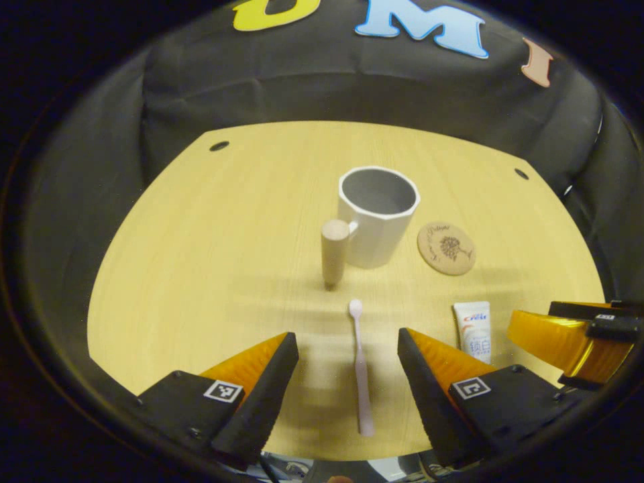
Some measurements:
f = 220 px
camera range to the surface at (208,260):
26.5 cm.
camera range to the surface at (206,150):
48.5 cm.
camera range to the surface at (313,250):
27.0 cm.
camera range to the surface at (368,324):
20.8 cm.
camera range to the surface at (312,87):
49.4 cm.
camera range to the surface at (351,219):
19.3 cm.
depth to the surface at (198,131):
65.8 cm.
